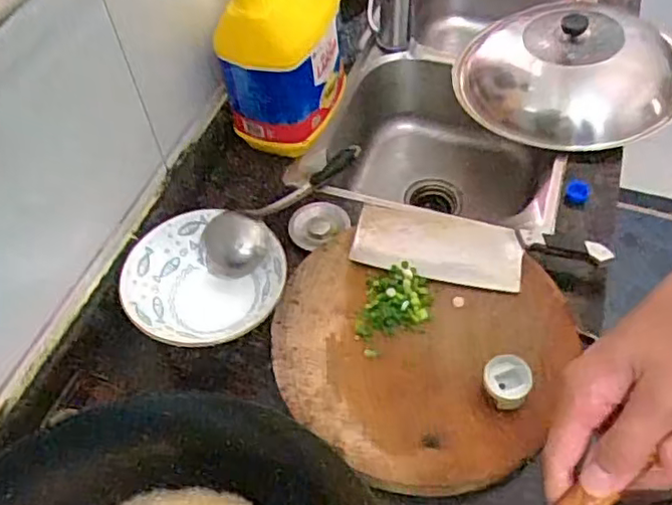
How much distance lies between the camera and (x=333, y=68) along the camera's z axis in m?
0.948

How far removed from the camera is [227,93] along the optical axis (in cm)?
92.6

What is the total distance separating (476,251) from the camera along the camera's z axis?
2.633ft

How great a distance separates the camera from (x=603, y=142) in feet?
3.126

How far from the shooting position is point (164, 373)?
2.539ft

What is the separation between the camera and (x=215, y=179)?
0.927 metres

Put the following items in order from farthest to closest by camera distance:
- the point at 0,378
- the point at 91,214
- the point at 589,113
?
the point at 589,113, the point at 91,214, the point at 0,378

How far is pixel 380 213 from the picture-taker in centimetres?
83.6

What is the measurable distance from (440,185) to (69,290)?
706 mm

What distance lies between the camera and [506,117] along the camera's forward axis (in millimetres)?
1036

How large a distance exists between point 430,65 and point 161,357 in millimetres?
733

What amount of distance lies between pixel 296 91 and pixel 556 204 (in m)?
0.409

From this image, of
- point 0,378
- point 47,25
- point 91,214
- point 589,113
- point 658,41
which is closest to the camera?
point 47,25

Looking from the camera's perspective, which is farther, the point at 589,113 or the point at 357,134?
the point at 357,134

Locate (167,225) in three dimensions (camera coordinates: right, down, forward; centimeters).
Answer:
(-21.3, -3.4, 81.3)

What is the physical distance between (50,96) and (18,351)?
0.929ft

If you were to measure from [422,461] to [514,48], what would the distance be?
77.1 centimetres

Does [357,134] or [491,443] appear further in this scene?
[357,134]

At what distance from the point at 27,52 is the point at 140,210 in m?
0.249

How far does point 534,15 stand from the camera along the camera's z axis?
112.2 cm

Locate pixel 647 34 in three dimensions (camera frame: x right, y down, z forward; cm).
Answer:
(56.5, -39.4, 111.8)

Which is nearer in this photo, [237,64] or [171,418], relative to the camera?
[171,418]

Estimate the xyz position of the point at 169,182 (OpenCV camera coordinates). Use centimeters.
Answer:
(-23.1, -9.7, 89.0)
